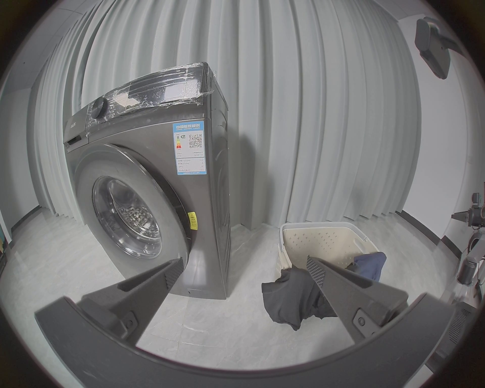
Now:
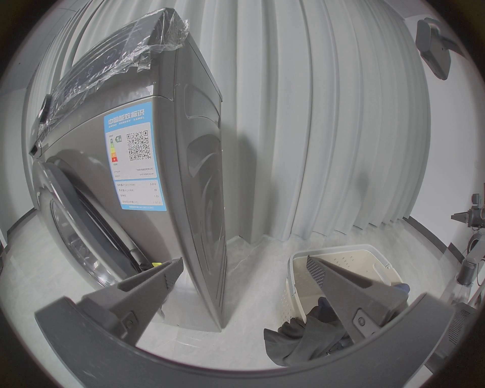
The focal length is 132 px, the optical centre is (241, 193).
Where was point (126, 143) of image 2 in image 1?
[188, 139]
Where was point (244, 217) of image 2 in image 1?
[245, 206]
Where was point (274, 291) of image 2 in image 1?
[271, 268]
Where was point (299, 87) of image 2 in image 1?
[290, 96]
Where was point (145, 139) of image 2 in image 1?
[200, 138]
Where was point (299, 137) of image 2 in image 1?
[290, 137]
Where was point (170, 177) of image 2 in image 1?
[210, 157]
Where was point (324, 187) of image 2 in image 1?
[313, 179]
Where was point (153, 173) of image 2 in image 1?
[202, 155]
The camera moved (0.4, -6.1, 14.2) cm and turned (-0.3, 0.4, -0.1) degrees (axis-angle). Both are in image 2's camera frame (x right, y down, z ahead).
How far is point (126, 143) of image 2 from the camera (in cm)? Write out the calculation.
Match in image 1: (188, 139)
Lens distortion: too large to triangulate
Depth ≈ 9.7 cm
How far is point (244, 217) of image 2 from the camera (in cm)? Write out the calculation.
Match in image 1: (245, 206)
Lens distortion: small
With the camera's turn undone = (245, 206) rotated by (0.3, -0.4, 0.1) degrees = (244, 205)
Disparity in y = 205 - 217 = -12 px
Pixels from centre = 205 - 193 = 12 px
Depth = (focal length · move down - pixels from centre · move ahead) / disparity = (132 · (-6.1) - 12 · 14.2) / (-12) = (-805.2 - 170.4) / (-12) = -975.6 / (-12) = 81.3 cm
